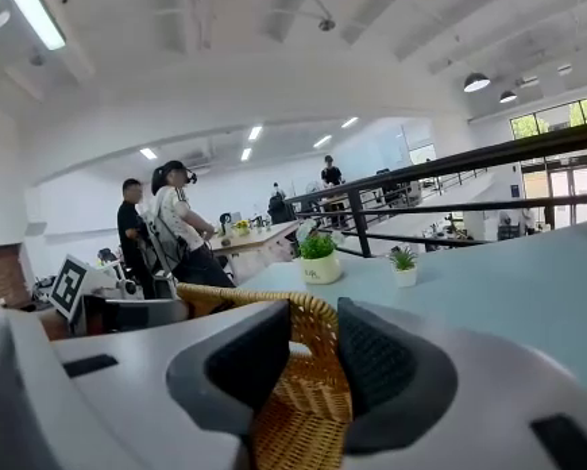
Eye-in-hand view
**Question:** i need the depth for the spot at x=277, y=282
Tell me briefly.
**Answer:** Close to 2.3 feet.

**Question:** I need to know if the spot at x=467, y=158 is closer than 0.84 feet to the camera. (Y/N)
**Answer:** N

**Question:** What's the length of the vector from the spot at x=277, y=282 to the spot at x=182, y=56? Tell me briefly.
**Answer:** Straight line: 10.5 feet.

